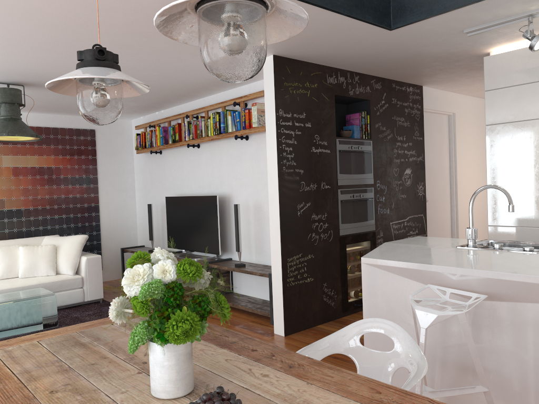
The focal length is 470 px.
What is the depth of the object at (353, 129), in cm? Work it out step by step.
Edges: (342, 130), (360, 130)
Physical span ≈ 18.3 cm
Span in pixels = 360 - 342 = 18 px
Depth = focal length · physical span / span in pixels = 470 · 18.3 / 18 = 477.8 cm
